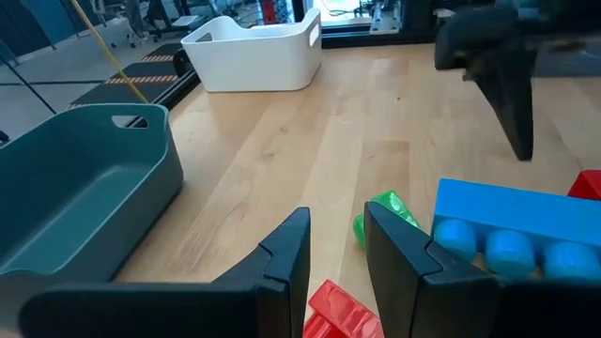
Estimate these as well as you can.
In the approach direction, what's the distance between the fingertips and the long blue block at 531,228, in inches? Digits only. 2.7
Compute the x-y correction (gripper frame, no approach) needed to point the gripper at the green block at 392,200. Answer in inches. 2.1 to the right; 1.5 down
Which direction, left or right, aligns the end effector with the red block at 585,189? right
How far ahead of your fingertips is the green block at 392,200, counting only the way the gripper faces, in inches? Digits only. 3.9
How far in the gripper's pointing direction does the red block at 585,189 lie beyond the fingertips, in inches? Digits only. 4.0
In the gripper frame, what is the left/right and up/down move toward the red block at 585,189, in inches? 7.5 to the right; 1.1 down
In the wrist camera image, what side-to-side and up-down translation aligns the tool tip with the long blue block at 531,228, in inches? 5.2 to the right; 1.6 down
